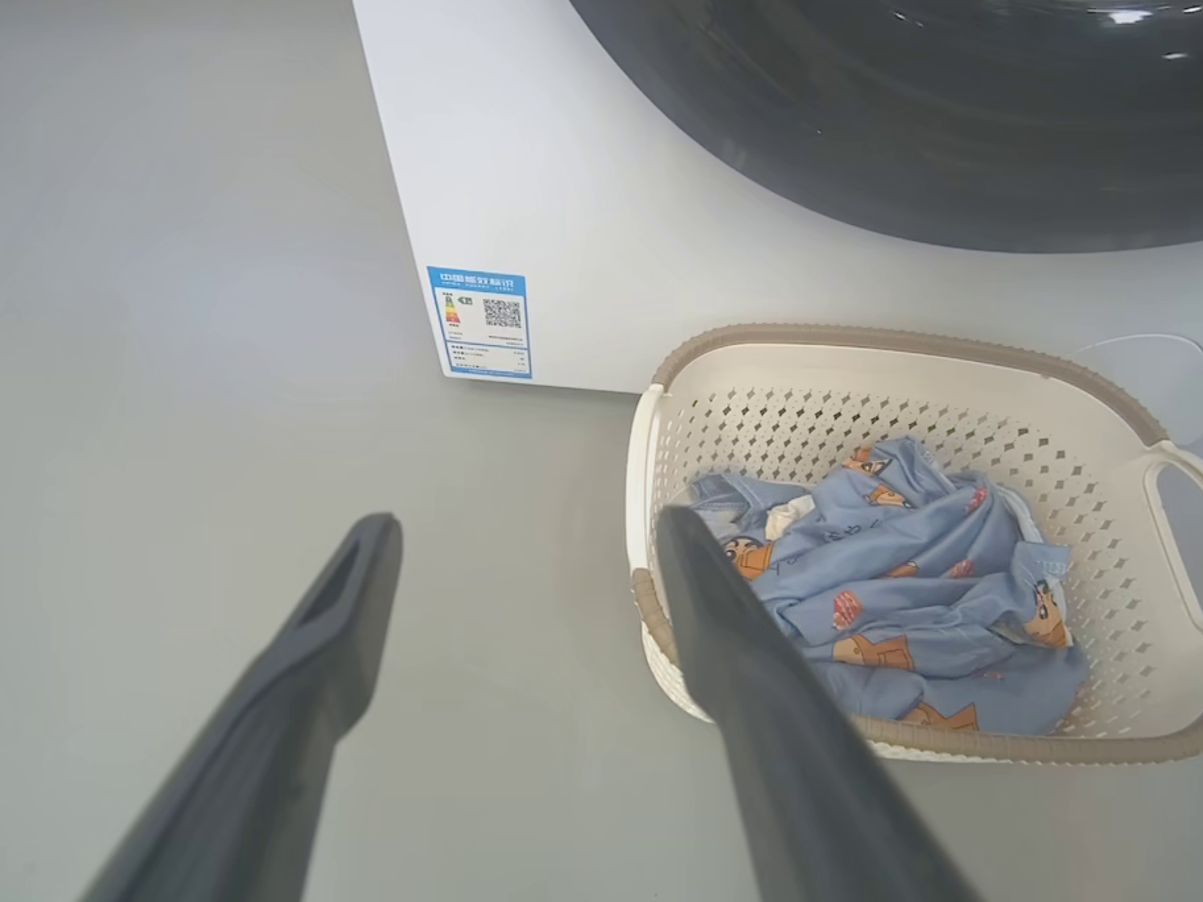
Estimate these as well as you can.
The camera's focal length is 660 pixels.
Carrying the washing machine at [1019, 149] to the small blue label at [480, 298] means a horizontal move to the left in the frame.
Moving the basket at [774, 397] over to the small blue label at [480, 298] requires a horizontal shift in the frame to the left.
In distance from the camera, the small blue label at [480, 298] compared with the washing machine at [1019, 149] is farther.
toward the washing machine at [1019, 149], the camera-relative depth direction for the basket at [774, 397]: closer
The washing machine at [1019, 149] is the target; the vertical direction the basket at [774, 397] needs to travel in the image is up.
